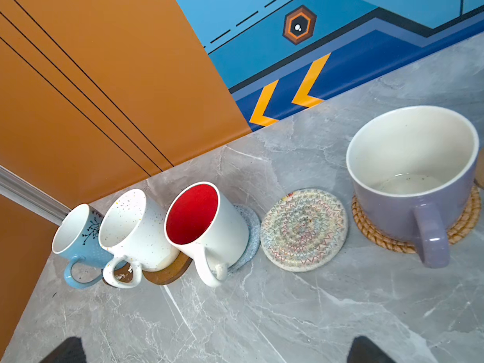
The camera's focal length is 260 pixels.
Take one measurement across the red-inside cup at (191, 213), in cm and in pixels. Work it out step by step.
Actual size ≈ 8.2 cm
Edge pixels: (168, 238), (215, 190)
Apparent size = √((215 - 168)² + (238 - 190)²) = 67 px
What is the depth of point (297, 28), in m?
0.38
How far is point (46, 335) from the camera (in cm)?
50.4
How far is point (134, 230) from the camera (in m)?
0.34
